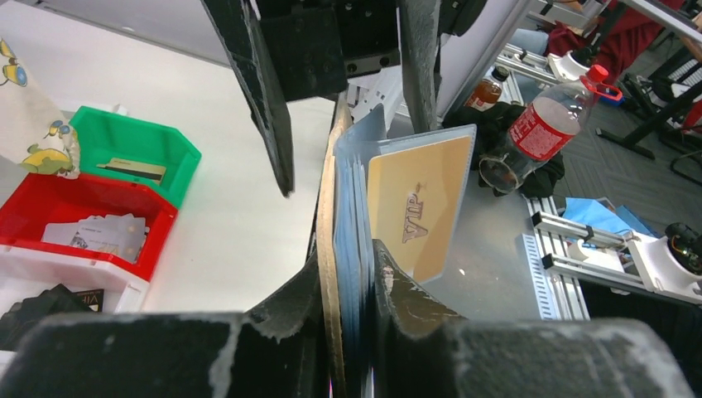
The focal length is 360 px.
From the wrist camera, does the card at pixel column 417, row 176 show up left or right of the gripper? Answer in JSON.
=> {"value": "right"}
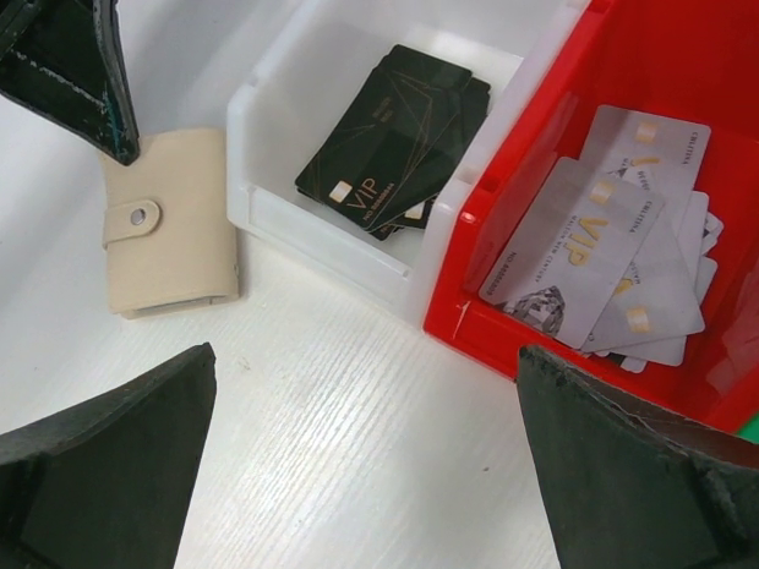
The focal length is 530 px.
From the wrist camera, does the white plastic bin at pixel column 500, row 37 show up left or right of the gripper? Answer in JSON.
=> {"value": "right"}
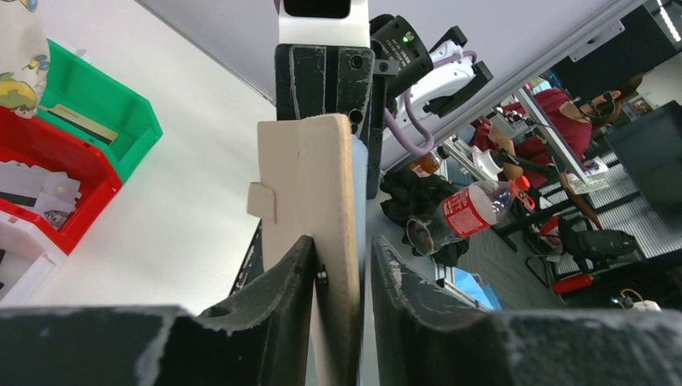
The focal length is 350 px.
From the wrist camera, does the patterned cloth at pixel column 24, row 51 show up left or right of the gripper? Answer in JSON.
=> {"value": "left"}
